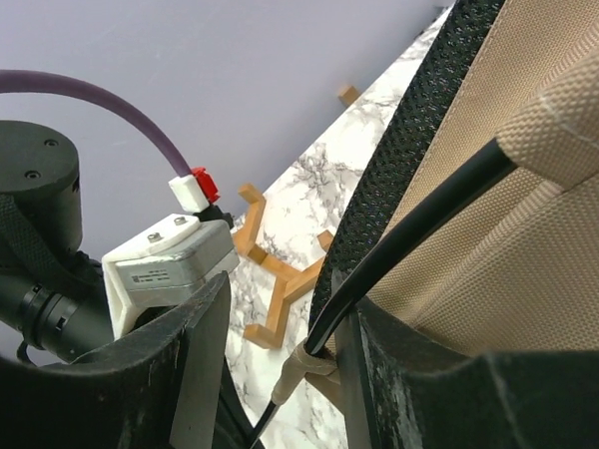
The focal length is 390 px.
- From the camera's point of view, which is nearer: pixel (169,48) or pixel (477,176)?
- Pixel (477,176)
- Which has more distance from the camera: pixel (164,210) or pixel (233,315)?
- Pixel (164,210)
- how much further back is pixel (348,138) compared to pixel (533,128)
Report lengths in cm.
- Around 53.6 centimeters
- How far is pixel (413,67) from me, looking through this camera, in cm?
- Around 60.6 centimeters
